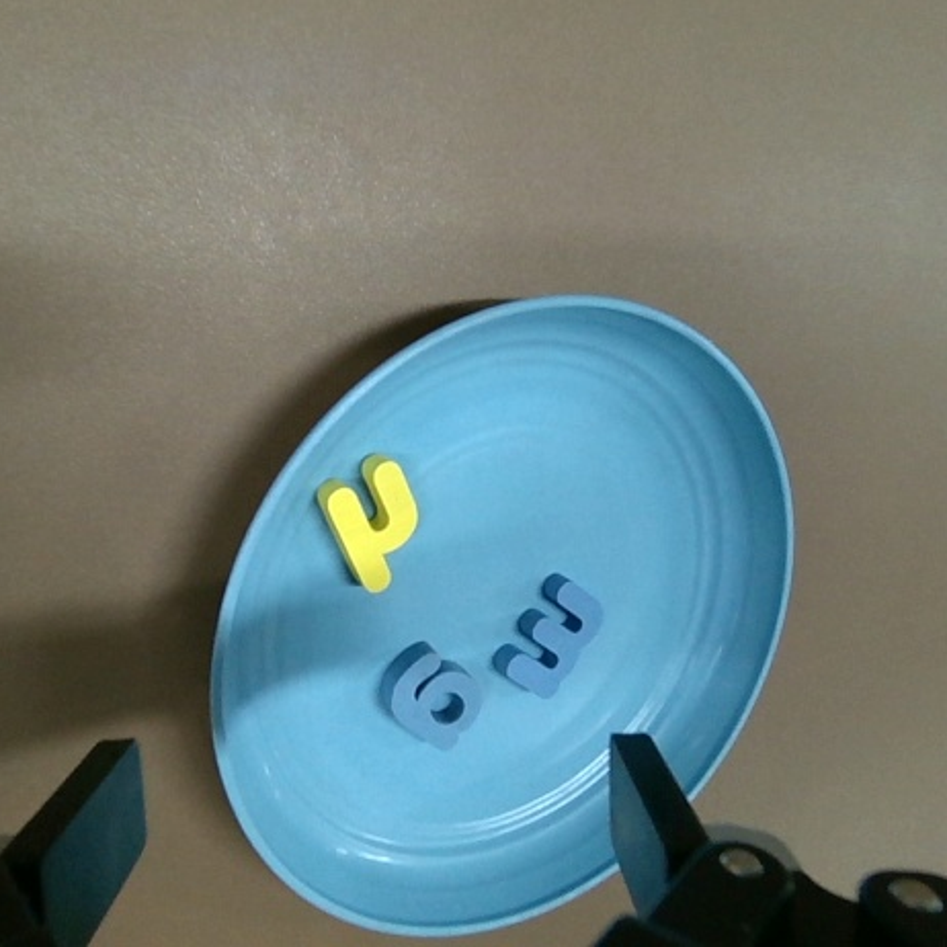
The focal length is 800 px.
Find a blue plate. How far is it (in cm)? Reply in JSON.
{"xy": [574, 435], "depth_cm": 24.7}
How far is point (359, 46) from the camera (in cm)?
19.7
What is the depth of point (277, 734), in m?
0.219
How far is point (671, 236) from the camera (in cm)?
25.1
